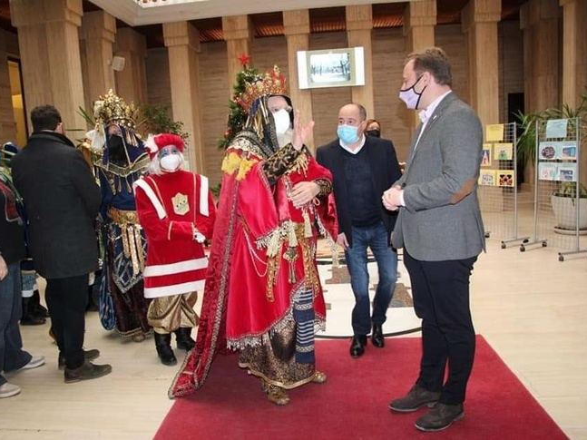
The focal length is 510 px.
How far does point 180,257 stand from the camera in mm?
3515

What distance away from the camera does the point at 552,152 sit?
643cm

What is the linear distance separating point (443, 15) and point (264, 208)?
10.1 m

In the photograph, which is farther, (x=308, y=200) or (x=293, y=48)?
(x=293, y=48)

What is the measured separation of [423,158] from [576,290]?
3.16 metres

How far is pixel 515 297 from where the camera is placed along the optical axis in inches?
182

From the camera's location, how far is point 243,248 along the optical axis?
9.27ft

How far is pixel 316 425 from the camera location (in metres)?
2.62

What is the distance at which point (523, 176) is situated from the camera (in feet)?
39.8

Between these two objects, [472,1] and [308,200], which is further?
[472,1]

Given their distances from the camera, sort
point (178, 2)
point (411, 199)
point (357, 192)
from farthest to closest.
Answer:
point (178, 2) > point (357, 192) > point (411, 199)

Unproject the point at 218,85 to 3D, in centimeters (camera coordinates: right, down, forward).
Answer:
(-182, -324, 1231)

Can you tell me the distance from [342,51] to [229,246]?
758 cm

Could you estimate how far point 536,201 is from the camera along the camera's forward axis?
22.3ft

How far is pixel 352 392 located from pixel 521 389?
937 millimetres

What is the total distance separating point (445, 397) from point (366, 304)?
100 cm

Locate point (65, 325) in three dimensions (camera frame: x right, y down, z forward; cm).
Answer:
(-143, 66, 318)

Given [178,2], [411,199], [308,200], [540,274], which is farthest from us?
[178,2]

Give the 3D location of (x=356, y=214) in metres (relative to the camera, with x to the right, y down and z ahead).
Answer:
(0.42, -0.04, 3.44)

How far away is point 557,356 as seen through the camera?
10.9 ft

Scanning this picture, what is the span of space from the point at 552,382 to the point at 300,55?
7.85 metres

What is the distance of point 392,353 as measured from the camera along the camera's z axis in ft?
11.5

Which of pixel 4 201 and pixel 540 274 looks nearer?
pixel 4 201
